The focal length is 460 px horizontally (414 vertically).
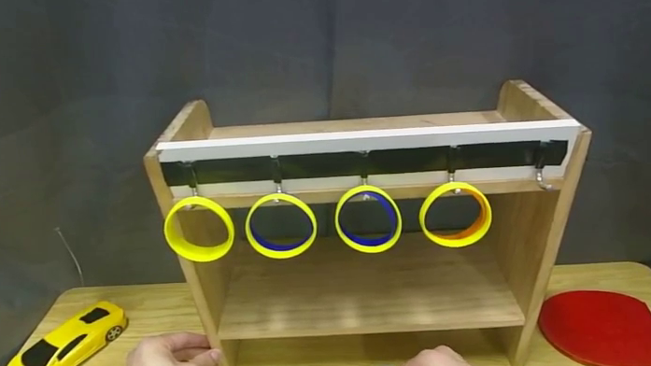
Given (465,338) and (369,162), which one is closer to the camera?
(369,162)

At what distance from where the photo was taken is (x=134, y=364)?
0.499m

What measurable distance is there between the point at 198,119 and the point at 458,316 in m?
0.405

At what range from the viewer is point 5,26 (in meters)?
0.445

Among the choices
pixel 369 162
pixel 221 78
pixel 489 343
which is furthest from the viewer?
pixel 489 343

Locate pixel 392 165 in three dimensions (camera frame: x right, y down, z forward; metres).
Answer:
(0.060, -0.017, 0.411)

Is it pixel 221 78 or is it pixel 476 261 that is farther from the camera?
pixel 476 261

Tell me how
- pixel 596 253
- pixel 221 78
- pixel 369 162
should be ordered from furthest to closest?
pixel 596 253 > pixel 221 78 > pixel 369 162

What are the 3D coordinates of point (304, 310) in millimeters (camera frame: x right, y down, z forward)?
(-26, 180, 575)

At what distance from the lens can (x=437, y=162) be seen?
1.356 ft

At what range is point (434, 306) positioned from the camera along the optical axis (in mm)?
560

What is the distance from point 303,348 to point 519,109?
0.449 metres

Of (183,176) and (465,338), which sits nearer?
(183,176)

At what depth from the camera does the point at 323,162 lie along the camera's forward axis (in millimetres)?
412

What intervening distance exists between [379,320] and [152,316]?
38.9 centimetres

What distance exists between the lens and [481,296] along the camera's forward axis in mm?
566

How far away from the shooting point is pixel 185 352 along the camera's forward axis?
0.560 meters

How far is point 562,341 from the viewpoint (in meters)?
0.613

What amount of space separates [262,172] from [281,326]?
248 mm

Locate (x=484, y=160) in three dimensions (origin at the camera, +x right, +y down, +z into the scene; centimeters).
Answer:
(14.7, -2.3, 42.4)

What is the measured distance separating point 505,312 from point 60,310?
27.22 inches

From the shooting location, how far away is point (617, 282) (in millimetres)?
703

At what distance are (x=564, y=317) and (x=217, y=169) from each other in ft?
1.813
